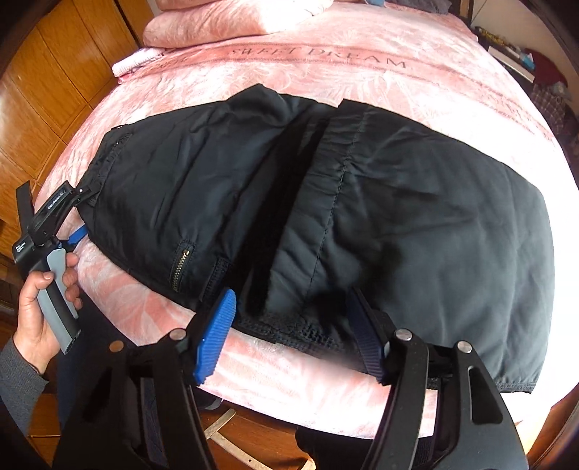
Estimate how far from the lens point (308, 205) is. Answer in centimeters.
14.6 centimeters

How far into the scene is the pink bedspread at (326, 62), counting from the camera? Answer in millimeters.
323 millimeters

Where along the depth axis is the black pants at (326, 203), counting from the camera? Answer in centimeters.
14.6 centimeters

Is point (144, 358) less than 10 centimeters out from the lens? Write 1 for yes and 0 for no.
1

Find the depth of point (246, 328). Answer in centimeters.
14.9 centimeters

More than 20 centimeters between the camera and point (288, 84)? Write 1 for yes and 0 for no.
1

